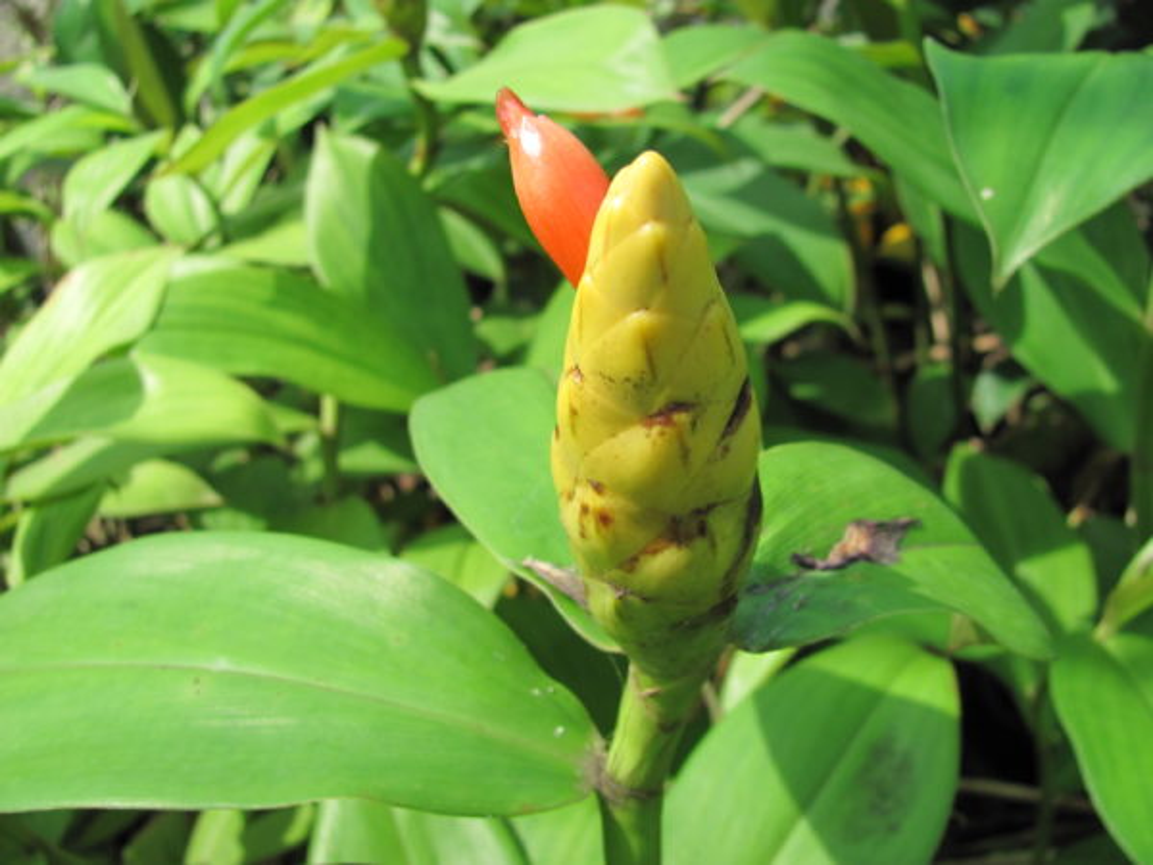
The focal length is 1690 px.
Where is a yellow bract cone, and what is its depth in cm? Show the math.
Location: (656, 429)
Edge pixels: (640, 156), (667, 679)
Size in pixels = √((667 − 640)² + (679 − 156)²) = 524 px
Real size ≈ 8.3 cm
Distance = focal length × real size / size in pixels = 1690 × 8.3 / 524 = 26.8 cm
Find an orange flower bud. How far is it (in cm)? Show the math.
Location: (552, 183)
Edge pixels: (506, 87), (579, 281)
Size in pixels = √((579 − 506)² + (281 − 87)²) = 207 px
Real size ≈ 3.5 cm
Distance = focal length × real size / size in pixels = 1690 × 3.5 / 207 = 28.6 cm
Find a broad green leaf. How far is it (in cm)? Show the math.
Location: (865, 589)
Edge pixels: (765, 527), (1046, 631)
Size in pixels = √((1046 − 765)² + (631 − 527)²) = 300 px
Real size ≈ 6.3 cm
Distance = focal length × real size / size in pixels = 1690 × 6.3 / 300 = 35.5 cm
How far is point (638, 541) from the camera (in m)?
0.282
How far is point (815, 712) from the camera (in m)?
0.422
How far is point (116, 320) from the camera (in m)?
0.470
